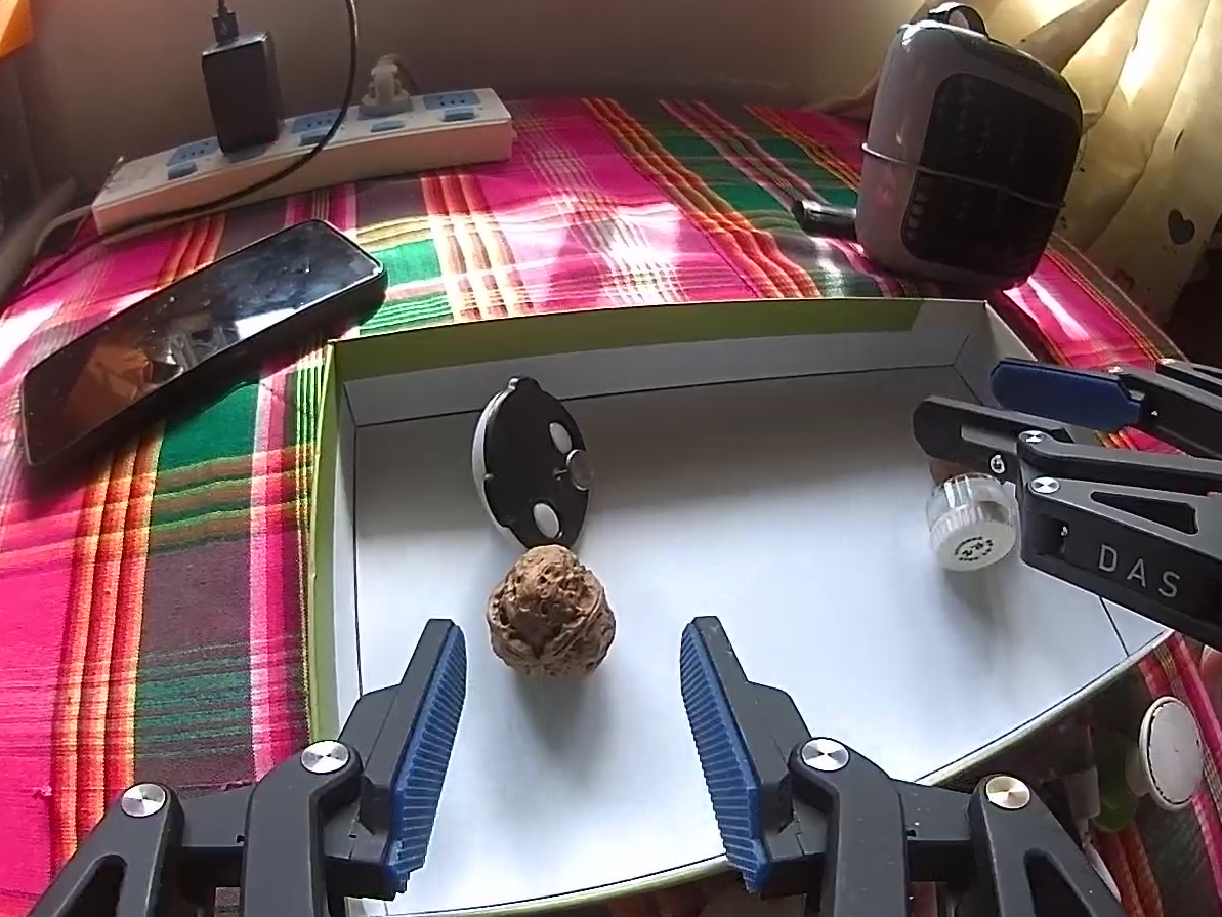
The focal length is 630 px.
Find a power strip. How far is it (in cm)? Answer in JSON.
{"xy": [443, 131], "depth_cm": 30.9}
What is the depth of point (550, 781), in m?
0.130
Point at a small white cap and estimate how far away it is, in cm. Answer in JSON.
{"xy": [971, 510], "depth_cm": 15.4}
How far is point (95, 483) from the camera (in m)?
0.174
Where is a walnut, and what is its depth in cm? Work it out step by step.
Location: (550, 617)
Endpoints: (506, 575), (596, 665)
Size in pixels = √((596 − 506)² + (665 − 575)²) = 127 px
Actual size ≈ 2.7 cm
Distance = focal length × actual size / size in pixels = 630 × 2.7 / 127 = 13.4 cm
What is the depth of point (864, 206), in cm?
26.6
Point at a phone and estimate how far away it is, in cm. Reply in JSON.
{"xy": [300, 284], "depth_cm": 22.7}
